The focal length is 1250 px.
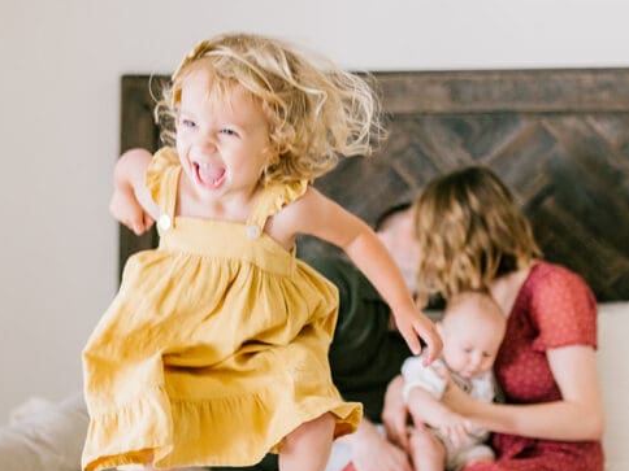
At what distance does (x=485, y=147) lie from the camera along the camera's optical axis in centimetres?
292

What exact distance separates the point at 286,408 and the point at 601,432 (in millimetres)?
1198

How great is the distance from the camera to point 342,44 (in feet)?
9.98

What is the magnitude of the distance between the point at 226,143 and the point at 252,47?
0.34 ft

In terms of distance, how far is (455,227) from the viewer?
2406mm

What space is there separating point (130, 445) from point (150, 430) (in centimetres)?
3

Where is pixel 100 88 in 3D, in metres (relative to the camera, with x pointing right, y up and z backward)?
(-0.56, 0.38, -3.24)

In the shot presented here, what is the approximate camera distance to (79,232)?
328 cm

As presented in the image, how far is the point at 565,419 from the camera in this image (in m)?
2.29

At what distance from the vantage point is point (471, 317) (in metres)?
2.33

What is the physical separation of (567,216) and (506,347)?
1.75ft

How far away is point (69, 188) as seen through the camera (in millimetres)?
3276

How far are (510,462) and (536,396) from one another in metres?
0.17

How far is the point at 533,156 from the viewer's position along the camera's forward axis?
2894 mm

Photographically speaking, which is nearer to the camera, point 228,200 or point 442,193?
point 228,200

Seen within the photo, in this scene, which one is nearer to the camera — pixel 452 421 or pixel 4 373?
pixel 452 421

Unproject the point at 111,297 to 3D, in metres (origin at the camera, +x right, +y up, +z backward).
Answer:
(-0.54, -0.16, -3.26)

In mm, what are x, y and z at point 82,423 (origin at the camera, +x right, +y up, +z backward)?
(-464, -377, -2463)

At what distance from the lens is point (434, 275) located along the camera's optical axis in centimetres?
243

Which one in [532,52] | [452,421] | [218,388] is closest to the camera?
[218,388]

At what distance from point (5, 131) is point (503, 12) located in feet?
4.42

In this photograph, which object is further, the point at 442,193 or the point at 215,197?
the point at 442,193

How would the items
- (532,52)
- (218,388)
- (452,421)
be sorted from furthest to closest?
(532,52), (452,421), (218,388)
